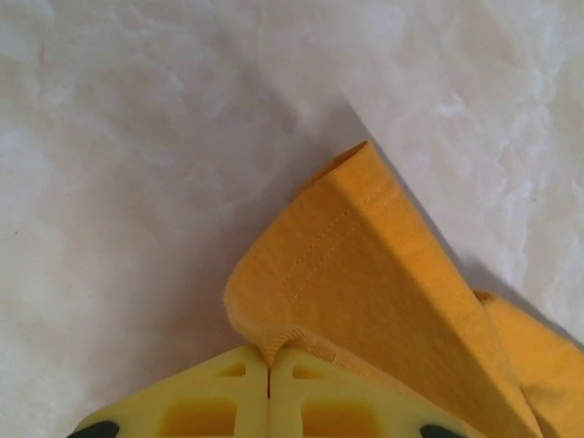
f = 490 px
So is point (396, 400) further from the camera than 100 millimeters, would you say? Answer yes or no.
no

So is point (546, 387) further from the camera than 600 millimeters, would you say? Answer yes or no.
no

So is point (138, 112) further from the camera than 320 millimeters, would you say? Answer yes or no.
no

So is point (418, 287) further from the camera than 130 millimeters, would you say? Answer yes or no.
yes

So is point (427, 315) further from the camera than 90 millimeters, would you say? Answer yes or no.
yes

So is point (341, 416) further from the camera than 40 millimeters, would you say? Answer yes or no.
yes

